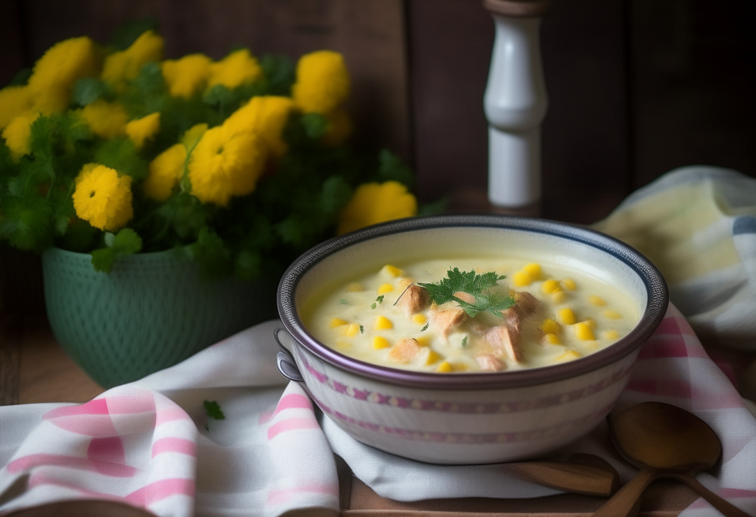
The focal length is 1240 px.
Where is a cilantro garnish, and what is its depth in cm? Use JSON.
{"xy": [470, 289], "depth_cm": 69.9}
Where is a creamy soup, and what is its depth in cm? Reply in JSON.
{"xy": [471, 314], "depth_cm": 66.6}
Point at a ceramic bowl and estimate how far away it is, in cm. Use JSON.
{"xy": [467, 397], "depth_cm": 59.9}
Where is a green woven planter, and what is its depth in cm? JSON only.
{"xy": [144, 311], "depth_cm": 74.6}
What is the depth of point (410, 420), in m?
0.614
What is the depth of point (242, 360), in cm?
74.4
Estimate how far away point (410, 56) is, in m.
0.910
